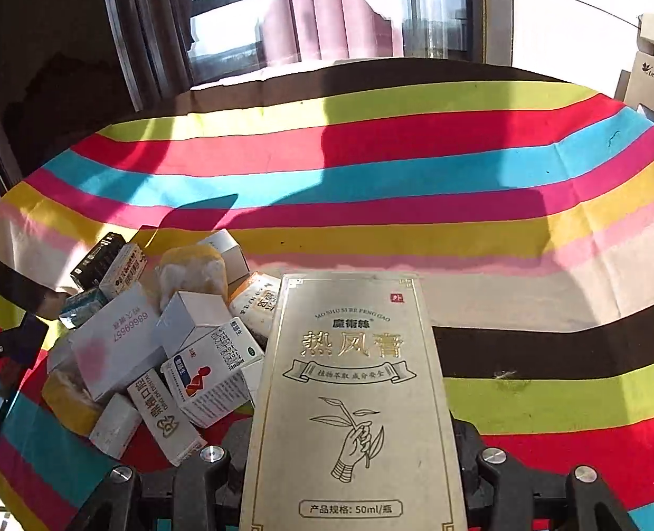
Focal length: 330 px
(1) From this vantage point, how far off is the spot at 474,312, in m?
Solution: 0.237 meters
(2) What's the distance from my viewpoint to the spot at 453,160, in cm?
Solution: 35.4 centimeters
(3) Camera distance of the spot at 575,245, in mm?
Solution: 230 millimeters
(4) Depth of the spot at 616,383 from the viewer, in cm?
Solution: 15.9 centimeters
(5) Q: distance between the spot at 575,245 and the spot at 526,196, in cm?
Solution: 8.5 centimeters
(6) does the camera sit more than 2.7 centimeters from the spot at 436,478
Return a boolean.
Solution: true
